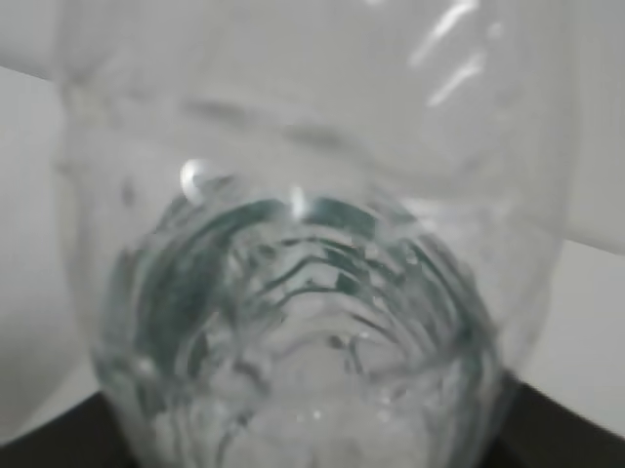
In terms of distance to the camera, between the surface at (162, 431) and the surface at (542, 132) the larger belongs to the surface at (542, 132).
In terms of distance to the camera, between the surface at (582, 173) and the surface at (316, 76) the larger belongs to the surface at (582, 173).
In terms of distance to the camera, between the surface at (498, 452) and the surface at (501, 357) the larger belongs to the surface at (501, 357).
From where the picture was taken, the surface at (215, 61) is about 357 mm away.
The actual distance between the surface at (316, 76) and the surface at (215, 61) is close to 76 mm.
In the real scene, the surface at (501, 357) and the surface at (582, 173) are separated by 190 mm, point to point.
